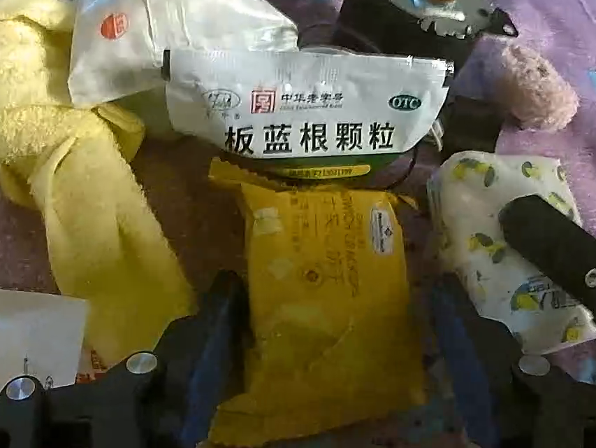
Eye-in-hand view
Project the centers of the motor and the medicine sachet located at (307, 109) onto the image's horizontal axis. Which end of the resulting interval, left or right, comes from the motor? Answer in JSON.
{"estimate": "right"}

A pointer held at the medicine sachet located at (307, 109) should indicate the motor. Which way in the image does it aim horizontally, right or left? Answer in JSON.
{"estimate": "right"}

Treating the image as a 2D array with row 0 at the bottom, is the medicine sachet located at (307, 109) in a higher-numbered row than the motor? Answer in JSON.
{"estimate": "no"}

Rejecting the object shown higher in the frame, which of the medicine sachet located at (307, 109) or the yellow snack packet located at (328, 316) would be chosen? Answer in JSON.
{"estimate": "the yellow snack packet"}

